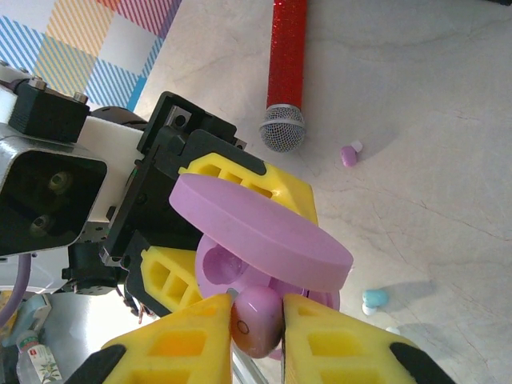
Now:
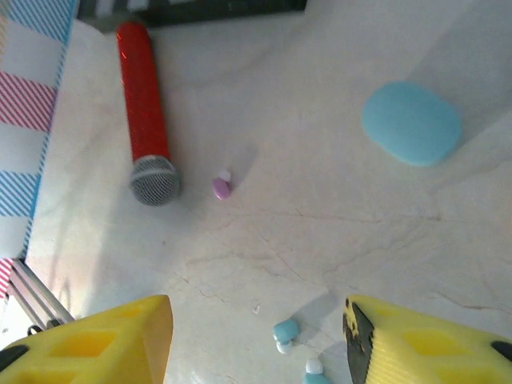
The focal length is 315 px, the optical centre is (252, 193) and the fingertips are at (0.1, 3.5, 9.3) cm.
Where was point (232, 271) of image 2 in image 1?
[334, 232]
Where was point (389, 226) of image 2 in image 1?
out of view
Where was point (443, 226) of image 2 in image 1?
out of view
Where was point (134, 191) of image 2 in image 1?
[263, 134]
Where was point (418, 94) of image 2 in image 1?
out of view
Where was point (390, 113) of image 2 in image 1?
out of view
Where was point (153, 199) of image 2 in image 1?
[277, 145]
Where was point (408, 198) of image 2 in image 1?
out of view
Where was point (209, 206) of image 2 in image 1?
[328, 167]
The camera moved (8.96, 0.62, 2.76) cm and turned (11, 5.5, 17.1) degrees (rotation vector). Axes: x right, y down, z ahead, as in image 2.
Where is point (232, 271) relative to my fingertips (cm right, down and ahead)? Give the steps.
Match in image 1: (334, 232)
Lens distortion: small
Corrected for the turn = (334, 232) rotated by (-11, -5.5, -17.1) degrees = (322, 271)
Parallax in x = 322 - 232 = 90 px
Pixels from centre = 322 - 252 = 70 px
Depth = (focal length × move right - pixels from centre × move ahead) / parallax = (315 × 8.96 - 70 × 2.76) / 90 = (2822.4 - 193.2) / 90 = 2629.2 / 90 = 29.2 cm
Right of the camera = (x - centre x) × depth / focal length = (232 - 252) × 29.2 / 315 = -1.9 cm
Down from the camera = (y - centre y) × depth / focal length = (271 - 193) × 29.2 / 315 = 7.2 cm
Offset = (right, down, depth) - fingertips = (-1.9, 7.2, 29.2) - (0.1, 3.5, 9.3) = (-2.0, 3.7, 19.9) cm
If I closed now, would that point be between the fingertips? no
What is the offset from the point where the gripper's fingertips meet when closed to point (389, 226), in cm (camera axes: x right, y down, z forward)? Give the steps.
Match in image 1: out of view, so can't triangulate
Depth by eye ≈ 21.3 cm
Right of the camera = (x - centre x) × depth / focal length = (389 - 252) × 21.3 / 315 = 9.3 cm
Down from the camera = (y - centre y) × depth / focal length = (226 - 193) × 21.3 / 315 = 2.2 cm
Offset = (right, down, depth) - fingertips = (9.3, 2.2, 21.3) - (0.1, 3.5, 9.3) = (9.2, -1.3, 12.0) cm
If I closed now, would that point be between the fingertips? no
